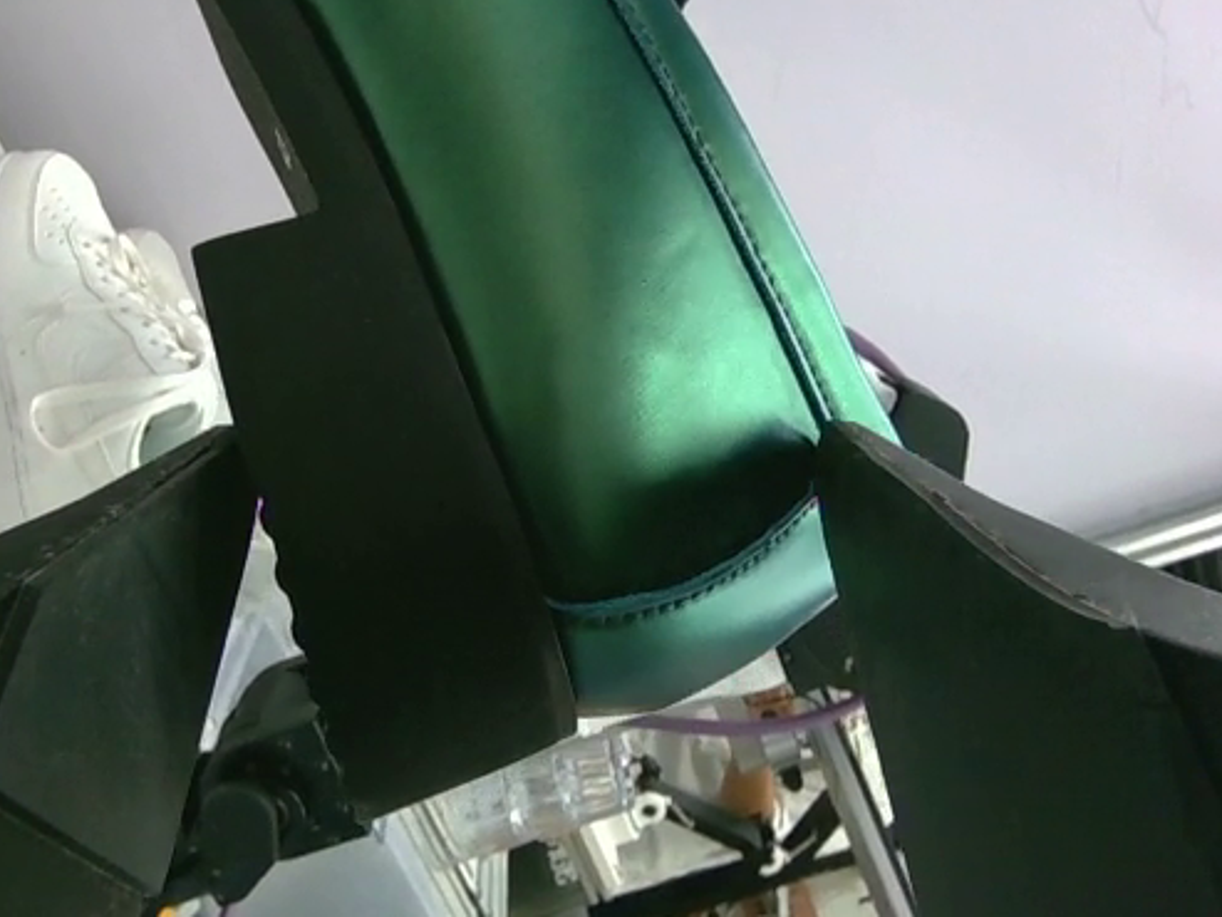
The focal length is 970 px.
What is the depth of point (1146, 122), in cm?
70.0
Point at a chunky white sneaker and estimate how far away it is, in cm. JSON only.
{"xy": [80, 372], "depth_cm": 47.5}
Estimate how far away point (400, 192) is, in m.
0.130
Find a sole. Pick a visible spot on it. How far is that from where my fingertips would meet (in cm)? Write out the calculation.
Where the fingertips would meet: at (532, 448), depth ≈ 14.9 cm
Sole: at (422, 618), depth ≈ 12.9 cm
Ahead = object depth - fingertip depth = 12.9 - 14.9 = -2.0 cm
Right of the fingertips ≈ -1.5 cm
Down from the fingertips ≈ 2.0 cm
Straight-line distance = sqrt(ahead^2 + right^2 + down^2) = sqrt((-2.0)^2 + (-1.5)^2 + 2.0^2) = 3.2 cm
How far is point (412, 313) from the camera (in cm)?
13.0
